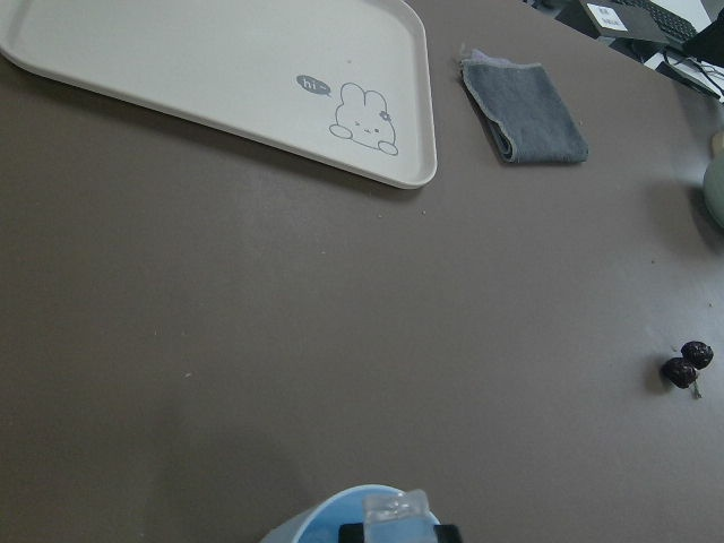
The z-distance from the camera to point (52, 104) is 30.2 centimeters.
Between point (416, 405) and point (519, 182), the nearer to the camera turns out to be point (416, 405).
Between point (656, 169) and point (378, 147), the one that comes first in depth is point (378, 147).
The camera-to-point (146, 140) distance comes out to 32.0 centimeters.
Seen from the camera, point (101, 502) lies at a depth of 23.3 centimeters.
